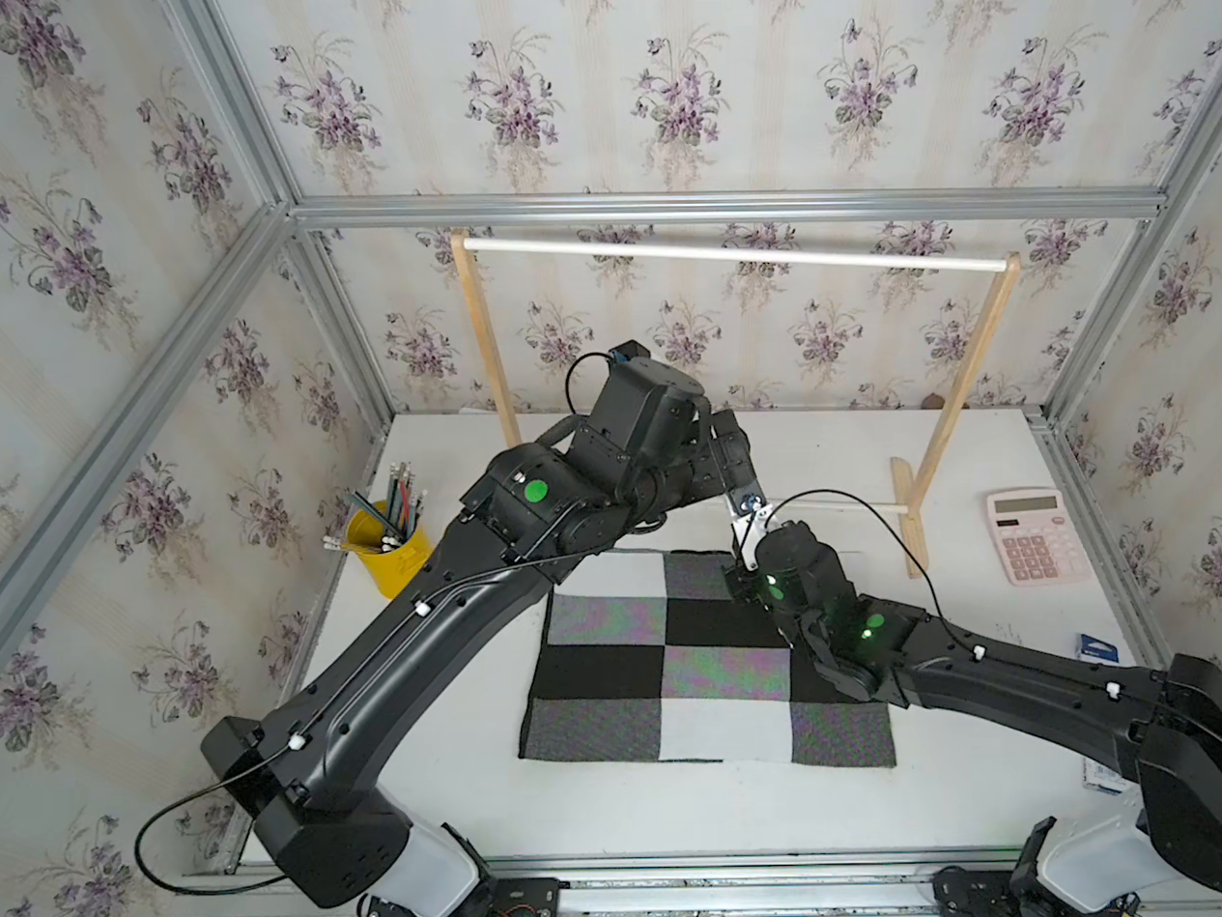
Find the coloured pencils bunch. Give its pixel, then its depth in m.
(395, 527), 0.957 m
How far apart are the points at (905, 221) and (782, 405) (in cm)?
37.3
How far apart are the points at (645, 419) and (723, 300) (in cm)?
69.9
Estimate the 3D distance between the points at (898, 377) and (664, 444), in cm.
84.6
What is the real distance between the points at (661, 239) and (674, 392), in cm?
63.9
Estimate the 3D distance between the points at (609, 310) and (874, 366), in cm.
46.1
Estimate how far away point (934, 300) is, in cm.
111.8
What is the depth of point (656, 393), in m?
0.463
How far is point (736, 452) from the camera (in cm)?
59.5
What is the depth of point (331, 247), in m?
1.038
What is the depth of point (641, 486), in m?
0.504
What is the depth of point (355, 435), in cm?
118.7
